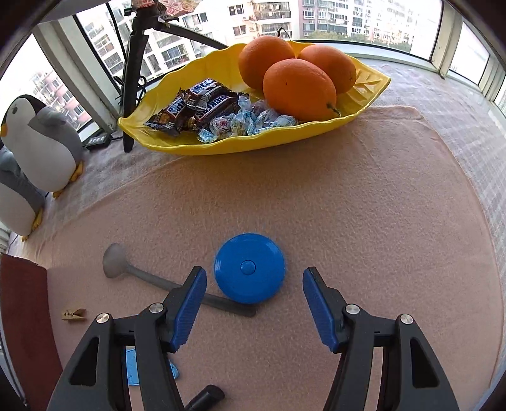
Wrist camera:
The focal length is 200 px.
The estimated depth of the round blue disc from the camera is 0.130 meters.
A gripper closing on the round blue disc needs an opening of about 0.049 meters.
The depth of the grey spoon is 0.152 meters.
